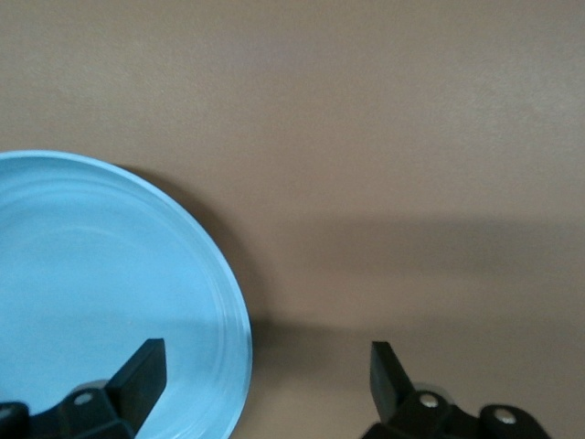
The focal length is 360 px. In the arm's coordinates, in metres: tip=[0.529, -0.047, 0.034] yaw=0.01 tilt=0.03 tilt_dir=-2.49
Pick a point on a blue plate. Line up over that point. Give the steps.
Blue plate: at (108, 267)
Where the gripper would land: (276, 317)
Gap right in the picture ≈ -0.092 m
Gap up in the picture ≈ 0.031 m
Picture right, in the arm's axes = (cos(yaw), sin(yaw)) = (cos(0.01), sin(0.01)) = (1.000, 0.010)
Picture up, in the arm's axes = (-sin(yaw), cos(yaw)) = (-0.010, 1.000)
Move = gap right · picture right + gap up · picture up = -0.092 · (1.000, 0.010) + 0.031 · (-0.010, 1.000) = (-0.092, 0.030) m
Goal = tip + move = (0.529, -0.047) + (-0.092, 0.030) = (0.437, -0.017) m
Length of the move = √((-0.092)² + 0.030²) = 0.097 m
Lined up to begin with (within 0.02 m)? 0.097 ≥ 0.02, so no
